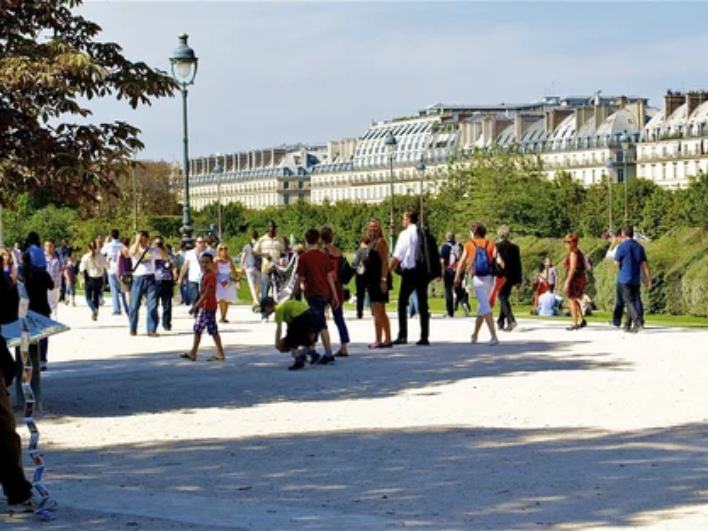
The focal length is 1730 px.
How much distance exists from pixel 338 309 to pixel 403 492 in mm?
10551

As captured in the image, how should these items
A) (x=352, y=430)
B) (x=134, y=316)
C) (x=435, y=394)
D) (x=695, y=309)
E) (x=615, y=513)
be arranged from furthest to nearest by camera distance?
(x=695, y=309) > (x=134, y=316) > (x=435, y=394) > (x=352, y=430) > (x=615, y=513)

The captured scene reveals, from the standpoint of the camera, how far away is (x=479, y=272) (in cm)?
2203

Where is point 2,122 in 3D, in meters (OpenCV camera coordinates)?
(-3.22, -1.31, 15.96)

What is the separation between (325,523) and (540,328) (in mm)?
17159

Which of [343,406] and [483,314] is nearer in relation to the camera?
[343,406]

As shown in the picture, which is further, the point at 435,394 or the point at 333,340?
the point at 333,340

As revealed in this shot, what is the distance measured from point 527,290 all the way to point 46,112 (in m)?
28.1

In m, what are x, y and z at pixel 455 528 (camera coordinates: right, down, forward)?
(0.55, 1.41, 9.29)

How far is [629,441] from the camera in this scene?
12.5 metres

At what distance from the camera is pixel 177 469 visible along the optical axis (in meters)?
11.9

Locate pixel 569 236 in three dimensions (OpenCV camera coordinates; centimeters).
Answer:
(335, -45, 2685)

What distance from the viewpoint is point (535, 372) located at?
60.3 feet

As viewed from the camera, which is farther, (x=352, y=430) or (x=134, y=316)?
(x=134, y=316)

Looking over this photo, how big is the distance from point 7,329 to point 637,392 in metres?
6.44

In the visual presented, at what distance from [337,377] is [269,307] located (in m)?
4.67

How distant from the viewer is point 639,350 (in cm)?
2105

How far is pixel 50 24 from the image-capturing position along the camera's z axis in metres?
16.8

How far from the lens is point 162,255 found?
26574 mm

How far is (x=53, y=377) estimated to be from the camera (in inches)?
773

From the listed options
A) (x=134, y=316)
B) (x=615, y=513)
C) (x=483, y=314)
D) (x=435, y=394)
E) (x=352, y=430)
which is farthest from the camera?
(x=134, y=316)

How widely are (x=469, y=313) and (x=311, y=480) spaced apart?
880 inches

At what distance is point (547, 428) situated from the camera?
13.5 meters
